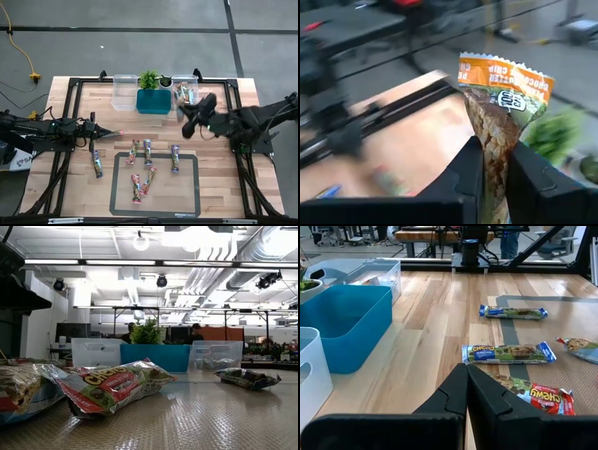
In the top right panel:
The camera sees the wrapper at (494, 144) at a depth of 9 centimetres.
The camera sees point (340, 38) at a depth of 99 centimetres.
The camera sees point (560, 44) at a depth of 292 centimetres.
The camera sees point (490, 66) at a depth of 10 centimetres.
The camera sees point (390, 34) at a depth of 109 centimetres.
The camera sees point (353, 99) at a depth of 247 centimetres.
